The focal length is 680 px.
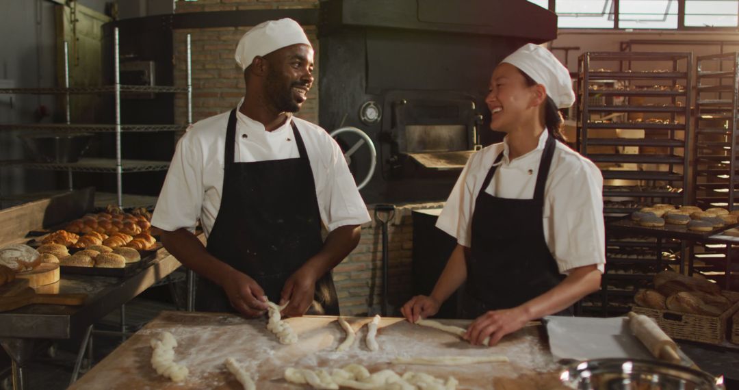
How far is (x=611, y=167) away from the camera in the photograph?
9438 millimetres

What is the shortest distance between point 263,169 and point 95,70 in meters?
5.50

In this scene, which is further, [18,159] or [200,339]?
[18,159]

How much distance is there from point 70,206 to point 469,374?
2962mm

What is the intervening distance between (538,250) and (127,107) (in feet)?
15.3

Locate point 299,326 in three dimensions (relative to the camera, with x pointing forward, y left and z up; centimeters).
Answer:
(191, 20, -37)

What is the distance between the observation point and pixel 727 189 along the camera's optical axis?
24.2 ft

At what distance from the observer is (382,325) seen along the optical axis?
6.33 feet

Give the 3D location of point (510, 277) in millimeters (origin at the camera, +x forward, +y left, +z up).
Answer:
(2055, -426, -249)

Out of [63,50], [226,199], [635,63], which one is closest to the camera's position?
[226,199]

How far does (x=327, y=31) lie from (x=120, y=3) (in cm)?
352

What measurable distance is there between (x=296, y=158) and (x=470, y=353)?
0.94m

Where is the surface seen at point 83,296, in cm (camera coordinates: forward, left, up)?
(222, 93, -33)

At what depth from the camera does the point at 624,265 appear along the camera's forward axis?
5.07 metres

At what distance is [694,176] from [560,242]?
18.4 ft

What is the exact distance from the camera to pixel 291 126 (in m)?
2.37

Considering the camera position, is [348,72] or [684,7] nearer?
[348,72]

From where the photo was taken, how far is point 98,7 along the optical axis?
7121 mm

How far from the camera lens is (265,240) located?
2.24m

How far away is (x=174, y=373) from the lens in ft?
5.02

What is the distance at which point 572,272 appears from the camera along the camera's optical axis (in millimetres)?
1907

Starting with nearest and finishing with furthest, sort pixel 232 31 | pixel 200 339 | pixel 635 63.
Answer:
pixel 200 339 → pixel 232 31 → pixel 635 63

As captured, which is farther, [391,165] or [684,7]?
[684,7]
